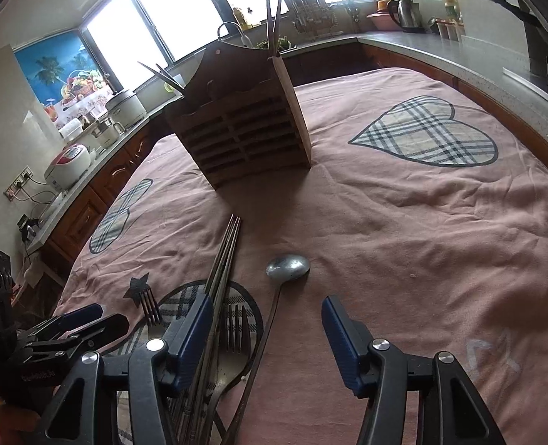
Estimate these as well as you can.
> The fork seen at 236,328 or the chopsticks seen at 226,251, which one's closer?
fork
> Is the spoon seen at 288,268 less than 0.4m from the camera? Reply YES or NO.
YES
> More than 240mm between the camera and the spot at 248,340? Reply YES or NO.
NO
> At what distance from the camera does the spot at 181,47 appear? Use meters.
1.62
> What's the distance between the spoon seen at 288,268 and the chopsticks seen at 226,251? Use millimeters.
74
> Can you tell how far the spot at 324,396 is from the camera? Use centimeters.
11
